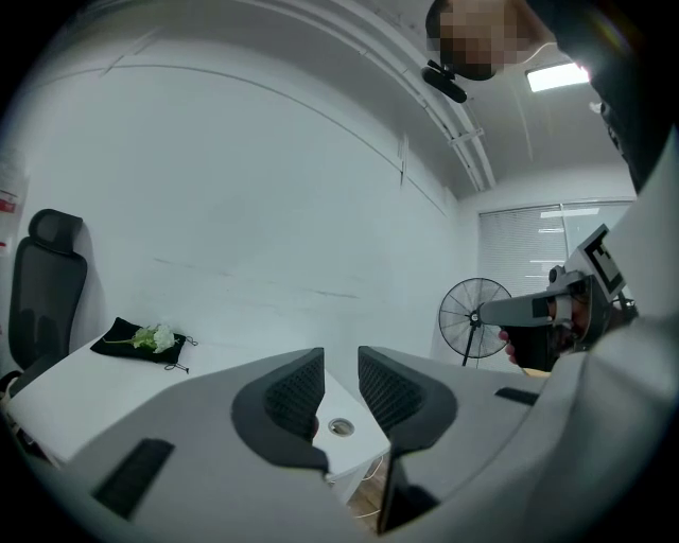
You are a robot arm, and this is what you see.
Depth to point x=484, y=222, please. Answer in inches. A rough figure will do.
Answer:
Roughly 65in.
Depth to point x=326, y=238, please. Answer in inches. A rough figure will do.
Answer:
Roughly 33in.
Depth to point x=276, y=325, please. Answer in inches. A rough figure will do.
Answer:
Roughly 28in.
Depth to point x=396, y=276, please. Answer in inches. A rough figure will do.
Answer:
Roughly 45in.
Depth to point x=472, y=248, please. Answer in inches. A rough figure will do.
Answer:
Roughly 68in.
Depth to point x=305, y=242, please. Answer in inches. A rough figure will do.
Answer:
Roughly 30in.
